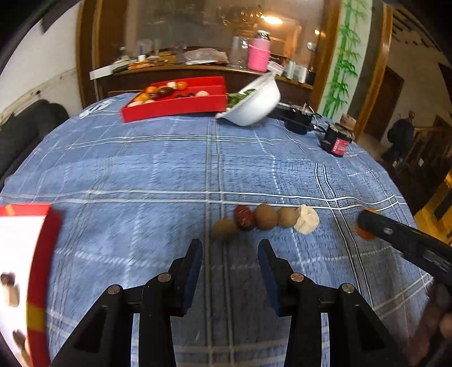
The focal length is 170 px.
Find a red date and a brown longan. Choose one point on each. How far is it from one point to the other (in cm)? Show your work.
Red date: at (243, 216), depth ≈ 16.2 cm
Brown longan: at (225, 230), depth ≈ 14.7 cm
Offset across the image ≈ 2.0 cm
Depth offset = 16.2 - 14.7 = 1.5 cm
Total distance = √(offset across the image² + depth offset²) = √(2.0² + 1.5²) = 2.5 cm
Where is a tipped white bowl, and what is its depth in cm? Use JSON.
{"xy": [251, 104], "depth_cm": 25.1}
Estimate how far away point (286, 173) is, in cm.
23.2
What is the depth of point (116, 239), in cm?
14.0
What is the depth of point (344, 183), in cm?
22.9
